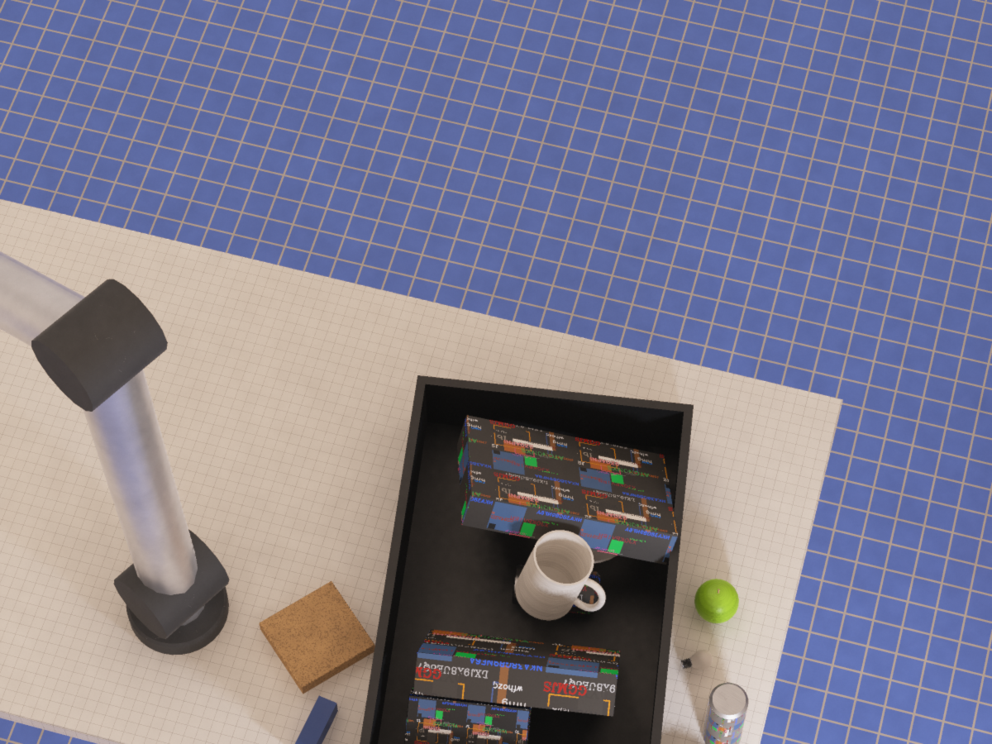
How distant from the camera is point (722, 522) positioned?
380.9 centimetres

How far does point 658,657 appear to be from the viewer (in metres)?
3.677

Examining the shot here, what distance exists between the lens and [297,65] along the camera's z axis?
495.9 cm

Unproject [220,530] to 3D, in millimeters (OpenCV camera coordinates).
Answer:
(-399, 229, 3804)

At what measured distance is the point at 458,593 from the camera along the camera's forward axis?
147.70 inches

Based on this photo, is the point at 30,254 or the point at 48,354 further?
the point at 30,254

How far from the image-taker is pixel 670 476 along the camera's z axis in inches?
151.27

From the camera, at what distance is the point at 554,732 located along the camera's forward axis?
11.968ft

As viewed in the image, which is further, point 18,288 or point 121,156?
point 121,156

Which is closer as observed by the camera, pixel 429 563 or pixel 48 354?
pixel 48 354

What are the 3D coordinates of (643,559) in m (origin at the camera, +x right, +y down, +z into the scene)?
(0.206, 0.261, 3.660)

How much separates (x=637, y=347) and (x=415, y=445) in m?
1.005

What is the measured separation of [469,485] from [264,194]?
135.7 centimetres

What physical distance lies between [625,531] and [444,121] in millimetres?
1466

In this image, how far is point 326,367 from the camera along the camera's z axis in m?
3.935

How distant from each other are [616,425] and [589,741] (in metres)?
0.474

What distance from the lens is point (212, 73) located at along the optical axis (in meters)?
4.951

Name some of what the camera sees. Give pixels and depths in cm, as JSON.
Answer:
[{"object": "can", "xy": [725, 714], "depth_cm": 352.1}]
